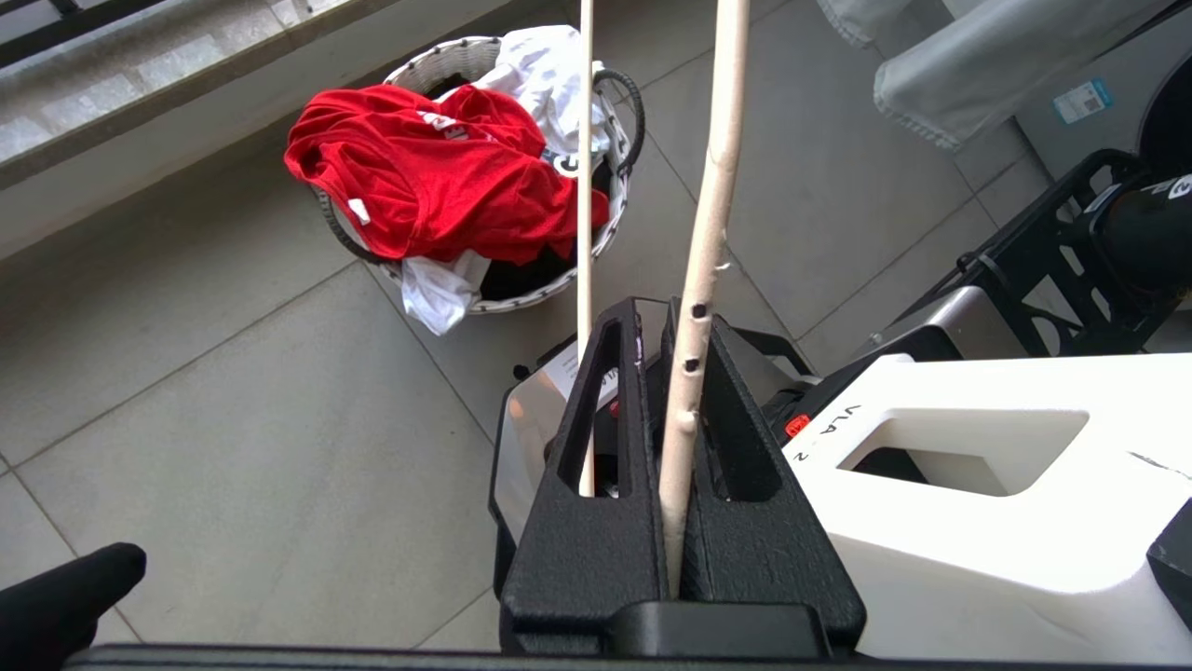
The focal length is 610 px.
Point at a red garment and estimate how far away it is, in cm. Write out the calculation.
Position in the image: (457, 187)
Edge pixels: (287, 168), (562, 176)
Apparent size = √((562 − 287)² + (176 − 168)²) = 275 px
Actual size ≈ 32.8 cm
Distance from the camera = focal length × actual size ÷ apparent size = 610 × 32.8 ÷ 275 = 72.8 cm
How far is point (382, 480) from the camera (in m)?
1.044
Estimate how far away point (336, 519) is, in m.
1.022
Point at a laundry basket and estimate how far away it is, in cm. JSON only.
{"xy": [461, 57], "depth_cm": 81.6}
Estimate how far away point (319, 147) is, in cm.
73.3
